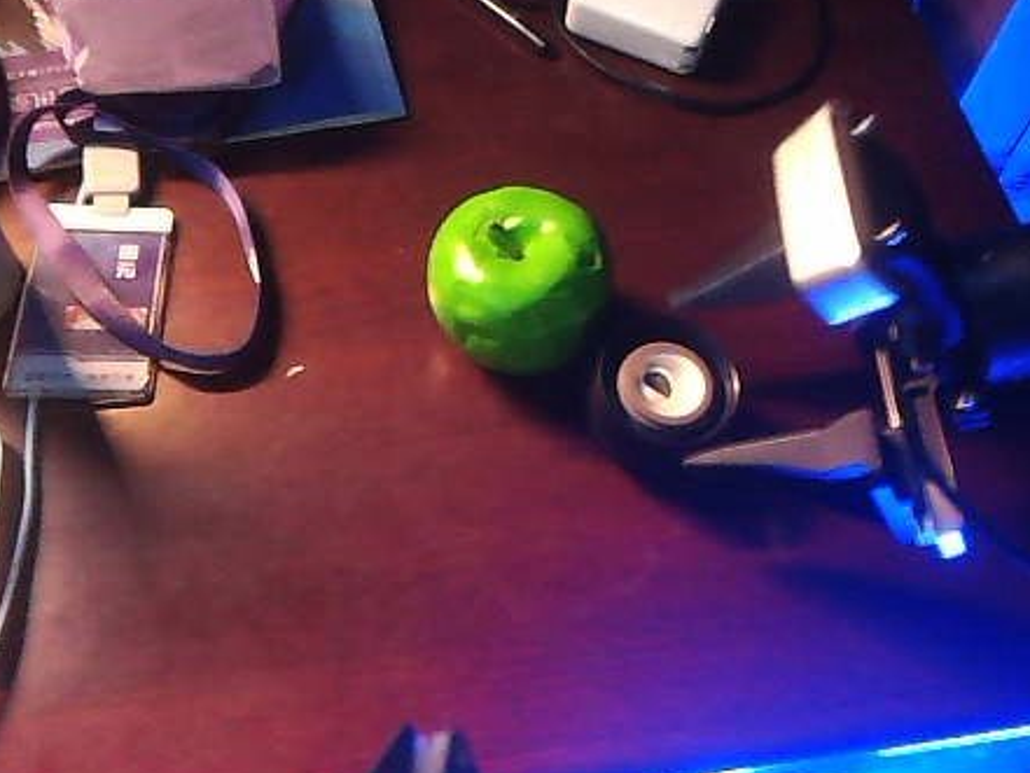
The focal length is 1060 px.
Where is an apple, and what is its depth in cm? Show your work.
Location: (519, 262)
Opposite edges: (519, 187), (519, 372)
Size in pixels = 372 - 187 = 185 px
Physical size: about 8.0 cm
Depth = focal length * physical size / size in pixels = 1060 * 8.0 / 185 = 45.8 cm
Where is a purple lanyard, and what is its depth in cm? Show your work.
Location: (61, 251)
Opposite edges: (71, 289), (221, 173)
Size in pixels = sqrt((221 - 71)^2 + (289 - 173)^2) = 190 px
Physical size: about 9.2 cm
Depth = focal length * physical size / size in pixels = 1060 * 9.2 / 190 = 51.3 cm
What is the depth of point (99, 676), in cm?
40.4
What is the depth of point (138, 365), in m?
0.474
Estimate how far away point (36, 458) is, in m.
0.449
